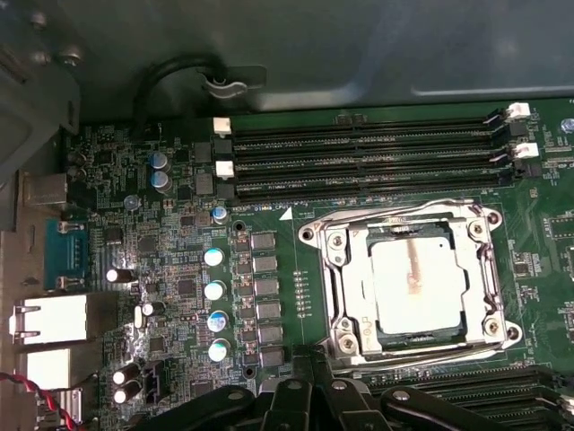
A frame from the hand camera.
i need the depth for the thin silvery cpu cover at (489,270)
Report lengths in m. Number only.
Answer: 0.167
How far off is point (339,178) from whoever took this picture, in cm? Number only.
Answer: 17.5
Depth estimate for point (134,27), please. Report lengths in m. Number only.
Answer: 0.117
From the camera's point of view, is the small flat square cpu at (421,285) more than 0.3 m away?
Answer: no
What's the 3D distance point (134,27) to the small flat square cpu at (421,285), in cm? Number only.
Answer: 15.4
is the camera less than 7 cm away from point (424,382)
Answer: no
